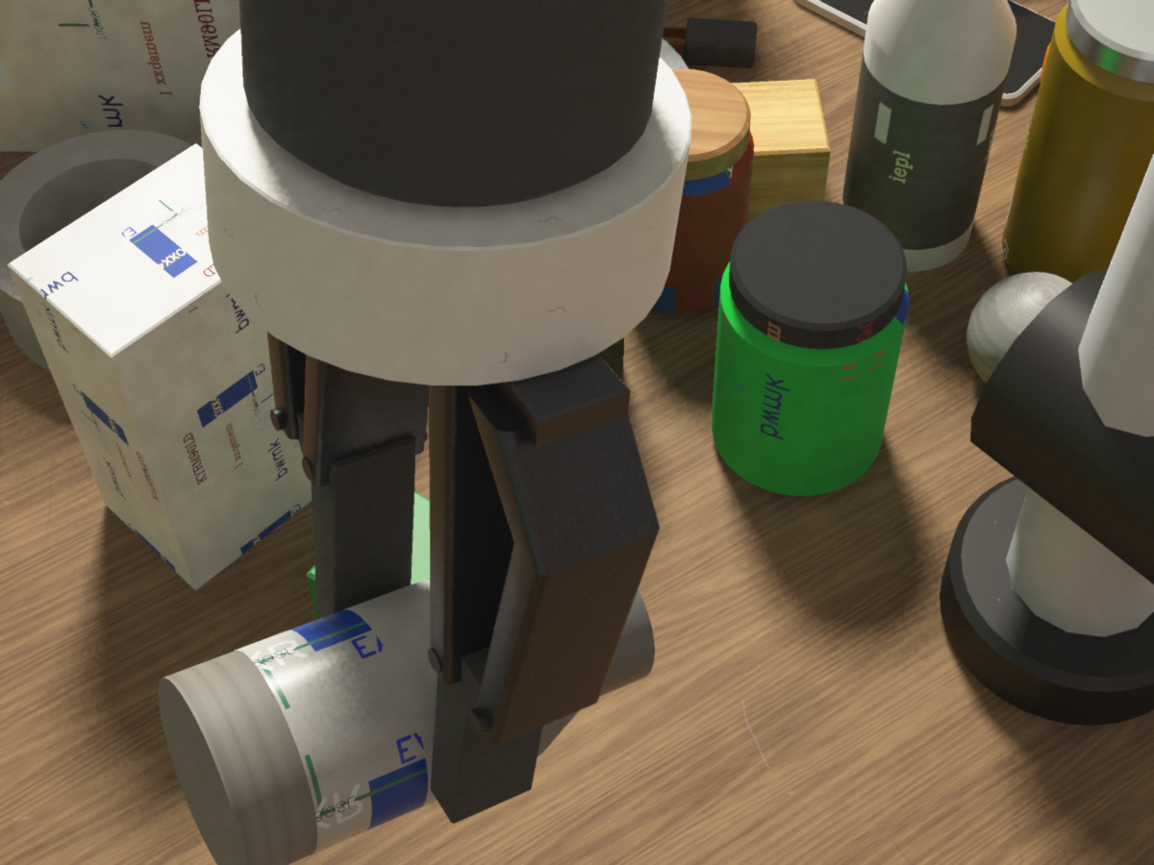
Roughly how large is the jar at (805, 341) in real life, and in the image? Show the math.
True size ≈ 12.7 cm
Opposite edges: (775, 492), (833, 202)
Apparent size = √((833 − 775)² + (492 − 202)²) = 296 px
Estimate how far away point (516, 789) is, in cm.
34.3
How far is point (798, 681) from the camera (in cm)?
70.3
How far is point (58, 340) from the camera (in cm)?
65.1
